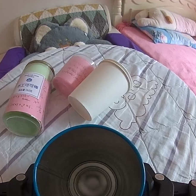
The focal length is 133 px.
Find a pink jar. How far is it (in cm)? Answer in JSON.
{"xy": [74, 75], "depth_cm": 21.8}
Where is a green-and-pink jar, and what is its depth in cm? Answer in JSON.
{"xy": [29, 99], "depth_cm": 17.4}
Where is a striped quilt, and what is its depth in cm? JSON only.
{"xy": [167, 125], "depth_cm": 20.4}
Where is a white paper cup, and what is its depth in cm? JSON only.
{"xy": [102, 87], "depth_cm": 19.4}
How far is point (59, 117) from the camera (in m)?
0.226
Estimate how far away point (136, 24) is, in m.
0.877
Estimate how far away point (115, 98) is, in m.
0.212
